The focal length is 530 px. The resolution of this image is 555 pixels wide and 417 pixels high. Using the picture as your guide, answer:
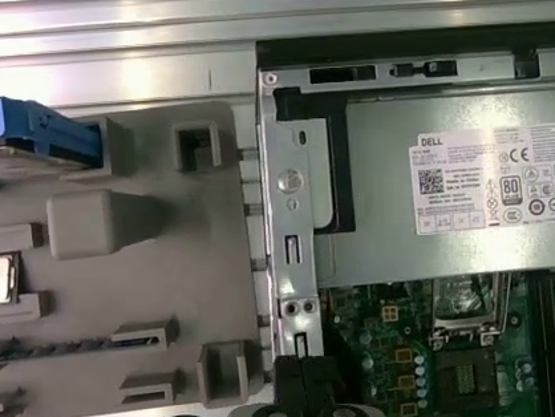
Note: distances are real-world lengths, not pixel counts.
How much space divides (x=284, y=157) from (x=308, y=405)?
10.3 centimetres

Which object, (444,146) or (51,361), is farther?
(51,361)

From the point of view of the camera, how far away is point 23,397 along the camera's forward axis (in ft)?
1.201

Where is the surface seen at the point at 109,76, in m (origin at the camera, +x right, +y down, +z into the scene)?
(-0.122, -0.096, 0.374)

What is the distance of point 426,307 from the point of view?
14.46 inches

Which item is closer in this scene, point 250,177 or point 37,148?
point 37,148

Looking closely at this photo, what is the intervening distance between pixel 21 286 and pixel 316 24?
280 millimetres

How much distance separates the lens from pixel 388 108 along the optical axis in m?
0.221

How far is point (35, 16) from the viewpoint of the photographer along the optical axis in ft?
1.218

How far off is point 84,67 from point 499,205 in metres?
0.295

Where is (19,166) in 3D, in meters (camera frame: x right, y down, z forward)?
(-0.141, -0.023, 0.283)

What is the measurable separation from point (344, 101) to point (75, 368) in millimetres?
275

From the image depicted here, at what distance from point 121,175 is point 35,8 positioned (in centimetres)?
14.1

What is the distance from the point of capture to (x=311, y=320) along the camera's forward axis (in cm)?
20.9

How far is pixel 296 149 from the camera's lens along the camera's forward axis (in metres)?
0.207

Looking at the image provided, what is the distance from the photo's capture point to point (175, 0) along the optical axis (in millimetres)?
375

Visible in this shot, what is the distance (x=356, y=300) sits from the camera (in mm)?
364

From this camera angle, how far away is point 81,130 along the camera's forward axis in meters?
0.302

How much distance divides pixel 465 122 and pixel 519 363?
223 millimetres

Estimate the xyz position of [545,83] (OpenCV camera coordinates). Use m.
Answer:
(0.114, -0.053, 0.222)

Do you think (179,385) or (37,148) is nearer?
(37,148)
